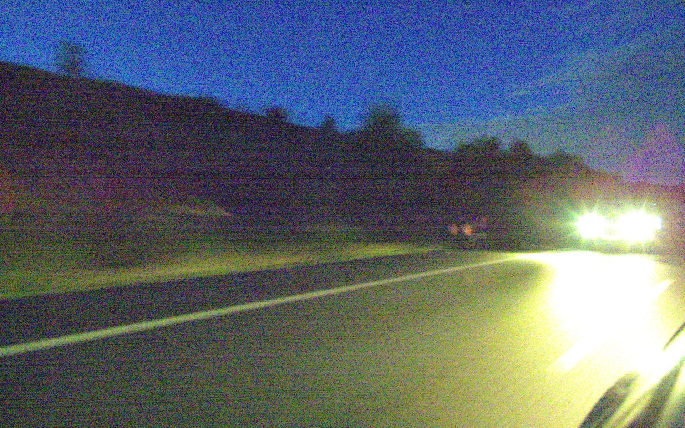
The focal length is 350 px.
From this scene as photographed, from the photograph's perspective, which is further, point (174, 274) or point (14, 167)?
point (14, 167)

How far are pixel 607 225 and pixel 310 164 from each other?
15.8m

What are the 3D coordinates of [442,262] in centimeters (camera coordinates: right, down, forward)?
(303, 146, 1023)

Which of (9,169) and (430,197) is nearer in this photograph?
(9,169)

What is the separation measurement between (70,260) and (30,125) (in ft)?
29.8

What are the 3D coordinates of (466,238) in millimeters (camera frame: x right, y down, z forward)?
(6465, 1392, 17766)

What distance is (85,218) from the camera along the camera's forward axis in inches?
450

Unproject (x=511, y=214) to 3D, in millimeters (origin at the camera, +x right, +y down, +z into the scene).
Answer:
(14115, 374, 28759)

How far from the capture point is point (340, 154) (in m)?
29.3

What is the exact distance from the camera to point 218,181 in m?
16.6

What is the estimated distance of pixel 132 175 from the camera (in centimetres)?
1445

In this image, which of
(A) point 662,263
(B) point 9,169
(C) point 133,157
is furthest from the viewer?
(C) point 133,157

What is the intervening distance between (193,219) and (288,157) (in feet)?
34.1

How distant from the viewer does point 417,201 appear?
24.7 m

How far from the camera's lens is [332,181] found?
22029 millimetres

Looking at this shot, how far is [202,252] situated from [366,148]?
18309mm

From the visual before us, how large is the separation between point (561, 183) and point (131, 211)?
5150 centimetres

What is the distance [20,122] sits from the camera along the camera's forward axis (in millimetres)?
14196

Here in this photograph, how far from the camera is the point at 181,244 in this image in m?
11.4

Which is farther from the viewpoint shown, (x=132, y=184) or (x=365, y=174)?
(x=365, y=174)

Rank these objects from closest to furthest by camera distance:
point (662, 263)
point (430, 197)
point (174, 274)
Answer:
1. point (174, 274)
2. point (662, 263)
3. point (430, 197)

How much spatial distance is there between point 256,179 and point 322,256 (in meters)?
8.62

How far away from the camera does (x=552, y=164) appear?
50860mm
